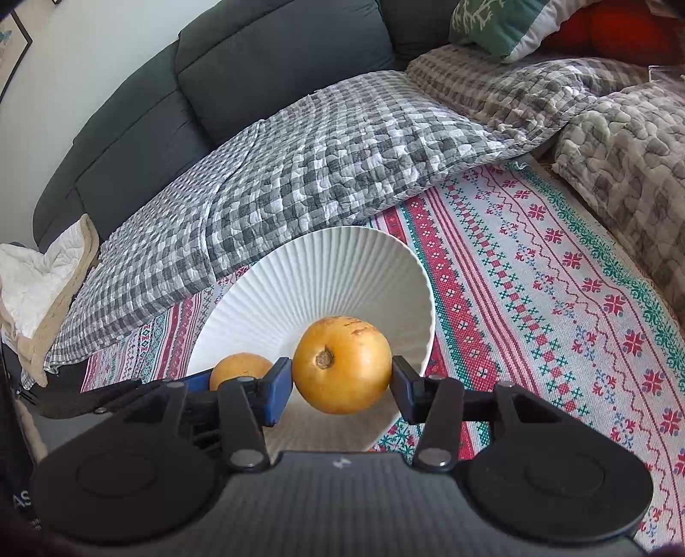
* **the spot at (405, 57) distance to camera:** 60 centimetres
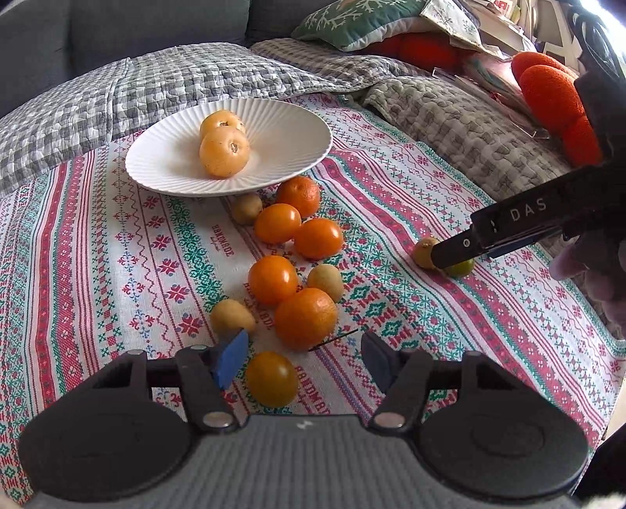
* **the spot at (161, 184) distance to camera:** 22 centimetres
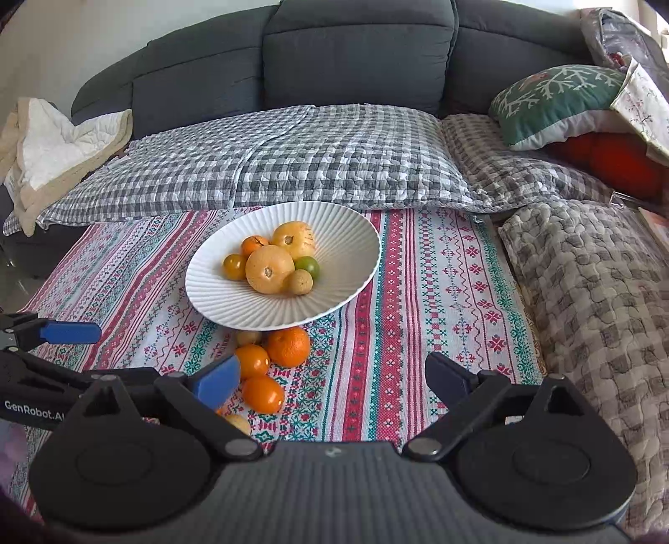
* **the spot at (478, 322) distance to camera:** 27 centimetres
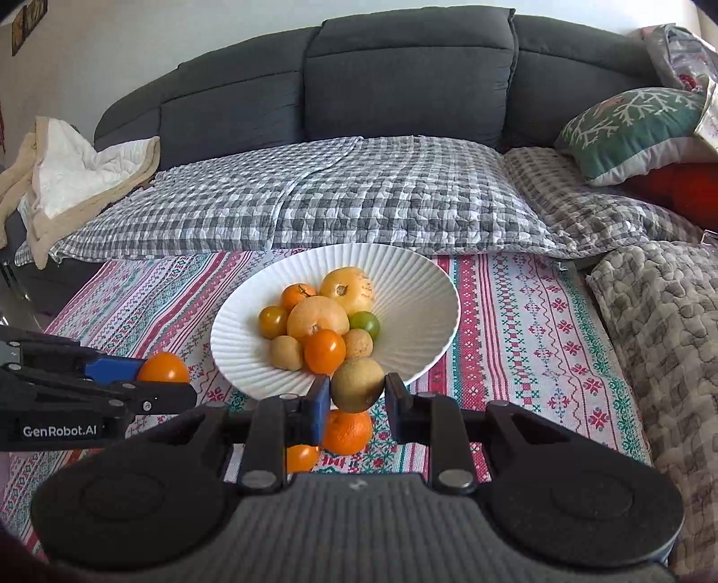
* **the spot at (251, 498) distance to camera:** 5 centimetres
